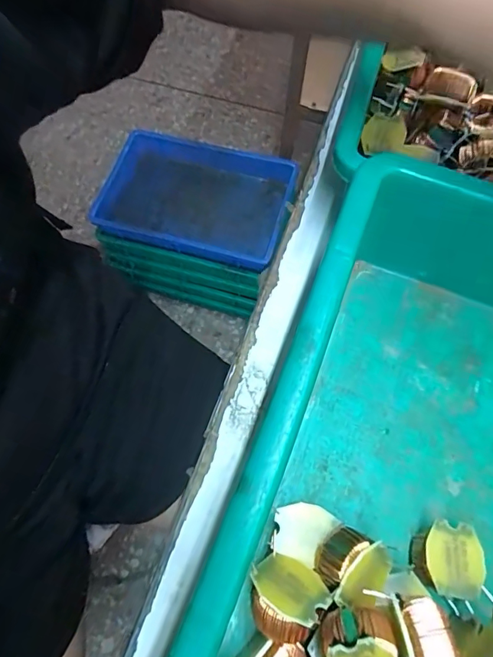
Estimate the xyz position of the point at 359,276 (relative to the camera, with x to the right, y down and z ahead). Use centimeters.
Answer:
(7.1, -3.3, 27.9)

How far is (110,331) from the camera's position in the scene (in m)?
0.40

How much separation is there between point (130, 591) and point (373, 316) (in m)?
0.81

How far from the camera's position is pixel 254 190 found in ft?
3.09

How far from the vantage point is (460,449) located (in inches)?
9.39

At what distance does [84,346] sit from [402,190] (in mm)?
279

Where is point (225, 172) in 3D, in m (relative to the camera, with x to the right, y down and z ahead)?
(-0.045, -0.338, 0.957)

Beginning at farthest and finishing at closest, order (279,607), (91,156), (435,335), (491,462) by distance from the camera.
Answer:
(91,156) > (435,335) > (491,462) > (279,607)

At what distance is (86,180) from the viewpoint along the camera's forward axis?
1245 mm

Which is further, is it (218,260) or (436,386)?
(218,260)

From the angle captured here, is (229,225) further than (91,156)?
No

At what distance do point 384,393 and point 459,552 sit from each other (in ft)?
0.27

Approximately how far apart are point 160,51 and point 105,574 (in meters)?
1.55

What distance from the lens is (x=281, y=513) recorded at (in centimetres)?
20.6

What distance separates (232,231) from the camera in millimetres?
923

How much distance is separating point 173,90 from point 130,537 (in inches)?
50.40

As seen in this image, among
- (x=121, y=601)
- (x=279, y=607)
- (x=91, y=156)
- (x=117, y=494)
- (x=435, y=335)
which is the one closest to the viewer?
(x=279, y=607)

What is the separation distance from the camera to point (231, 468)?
9.36 inches

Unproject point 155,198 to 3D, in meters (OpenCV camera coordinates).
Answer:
(-0.195, -0.281, 0.948)

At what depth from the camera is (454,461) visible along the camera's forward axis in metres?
0.24

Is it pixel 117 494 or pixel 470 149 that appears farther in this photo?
pixel 117 494

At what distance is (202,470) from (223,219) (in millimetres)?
766

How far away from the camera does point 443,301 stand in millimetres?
273
